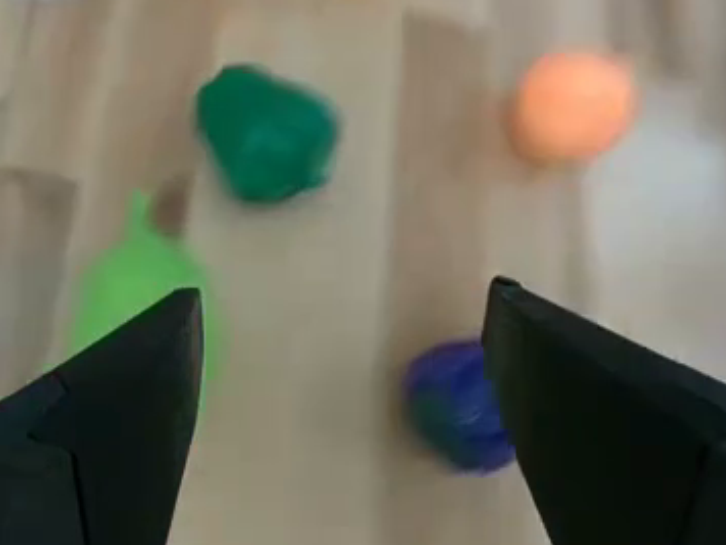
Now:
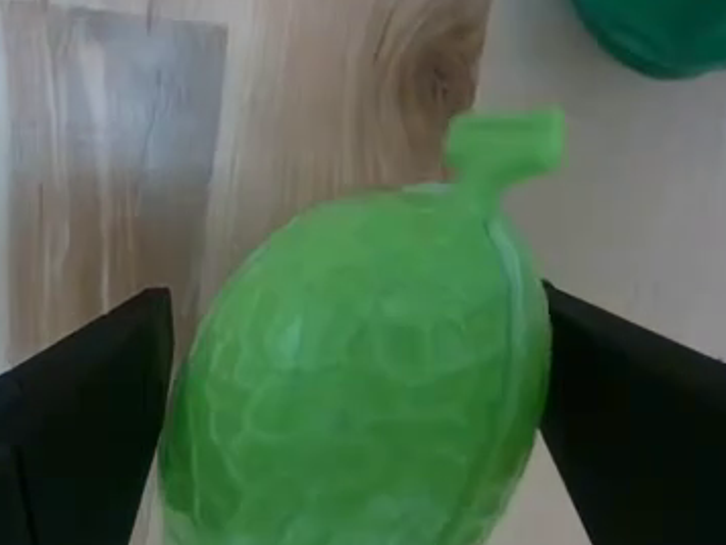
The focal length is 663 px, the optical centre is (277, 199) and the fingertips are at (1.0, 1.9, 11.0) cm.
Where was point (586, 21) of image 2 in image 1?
[231, 183]
